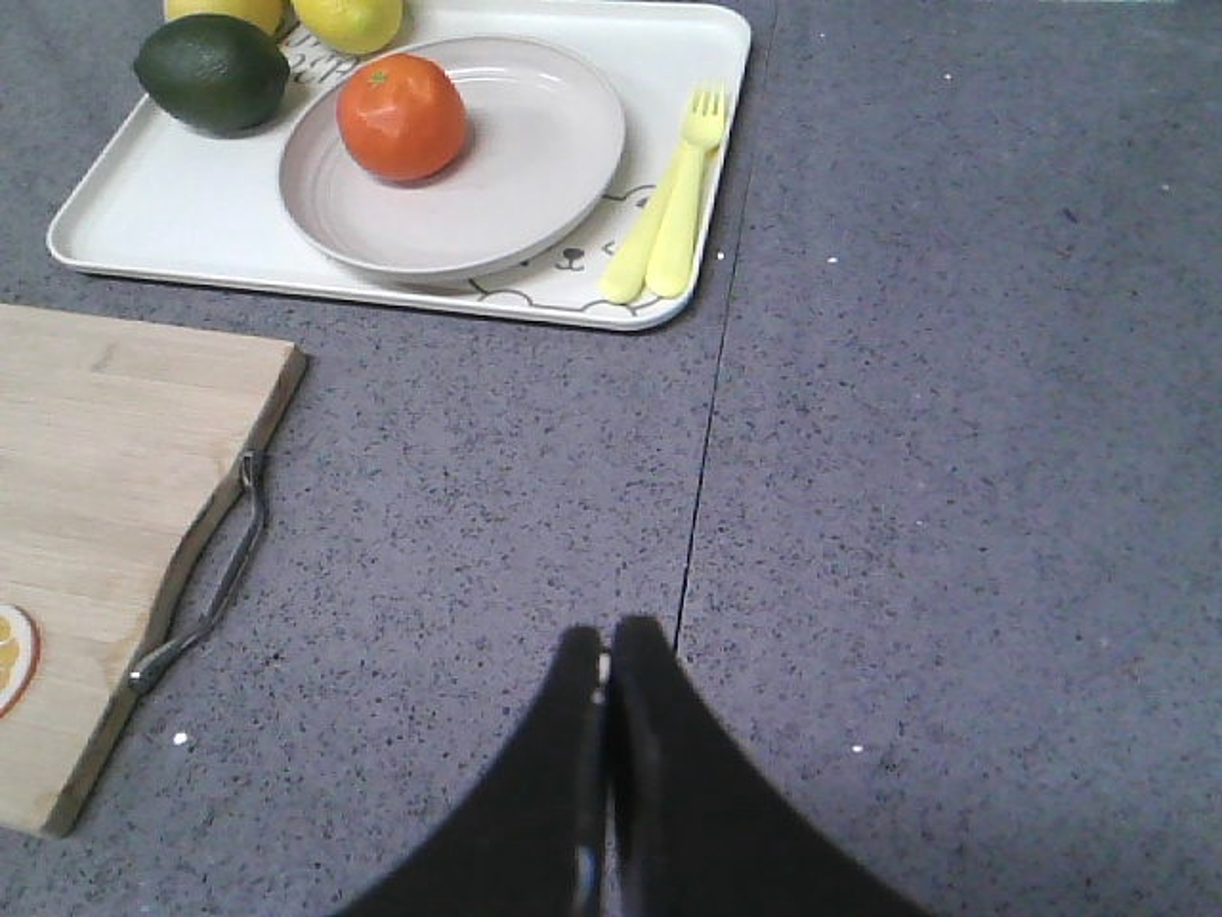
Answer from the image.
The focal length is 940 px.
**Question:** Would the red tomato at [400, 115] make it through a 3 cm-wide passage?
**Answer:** No.

